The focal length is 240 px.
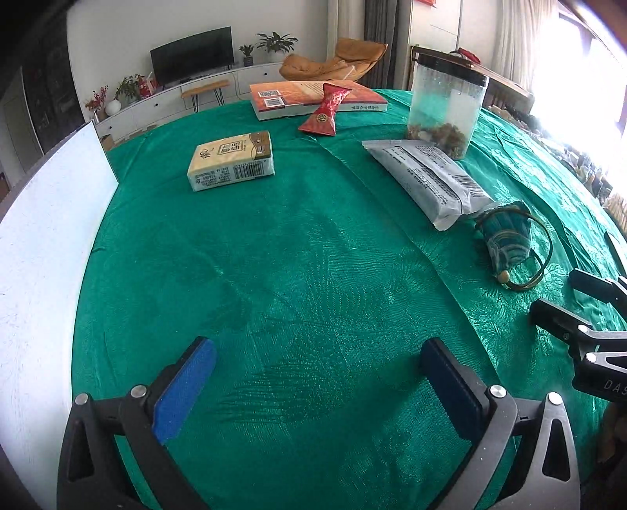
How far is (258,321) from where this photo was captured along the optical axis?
120mm

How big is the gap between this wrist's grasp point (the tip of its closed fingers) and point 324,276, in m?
0.031

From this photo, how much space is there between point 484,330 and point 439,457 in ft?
0.249

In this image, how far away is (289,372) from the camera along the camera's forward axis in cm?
10.5

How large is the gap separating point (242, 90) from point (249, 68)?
0.891ft

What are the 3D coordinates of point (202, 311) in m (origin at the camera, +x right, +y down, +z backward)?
(-0.063, 0.023, -0.122)

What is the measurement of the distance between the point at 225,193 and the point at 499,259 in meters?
0.214

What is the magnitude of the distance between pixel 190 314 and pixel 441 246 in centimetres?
16.4

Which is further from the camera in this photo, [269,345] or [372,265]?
[372,265]

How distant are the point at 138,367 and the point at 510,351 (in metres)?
0.215

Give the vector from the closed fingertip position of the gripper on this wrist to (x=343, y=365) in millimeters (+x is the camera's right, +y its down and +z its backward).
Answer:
(13, 10, 24)

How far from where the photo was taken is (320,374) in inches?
4.10

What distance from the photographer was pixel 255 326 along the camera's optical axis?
118 millimetres

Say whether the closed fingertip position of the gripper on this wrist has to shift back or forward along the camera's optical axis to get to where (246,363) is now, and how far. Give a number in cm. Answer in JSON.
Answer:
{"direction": "back", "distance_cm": 2.4}

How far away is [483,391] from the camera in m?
0.060

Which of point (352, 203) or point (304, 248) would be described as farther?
point (352, 203)

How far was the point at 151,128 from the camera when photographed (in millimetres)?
1729

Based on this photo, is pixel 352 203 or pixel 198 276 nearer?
pixel 198 276

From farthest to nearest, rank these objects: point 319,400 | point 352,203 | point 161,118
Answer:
point 161,118 → point 352,203 → point 319,400

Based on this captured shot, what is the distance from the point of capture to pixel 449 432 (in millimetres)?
83

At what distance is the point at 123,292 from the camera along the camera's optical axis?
4.97 inches

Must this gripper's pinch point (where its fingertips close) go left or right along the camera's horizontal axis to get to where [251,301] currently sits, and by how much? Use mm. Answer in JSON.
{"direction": "left", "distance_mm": 35}

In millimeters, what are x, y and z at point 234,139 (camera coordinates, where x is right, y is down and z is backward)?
(-77, -121, -194)

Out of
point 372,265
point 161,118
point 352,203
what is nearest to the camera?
point 372,265

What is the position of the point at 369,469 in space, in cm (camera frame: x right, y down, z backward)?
(2.3, 8.6, -7.6)

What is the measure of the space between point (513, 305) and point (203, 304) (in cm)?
19.6

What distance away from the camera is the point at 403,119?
0.997 ft
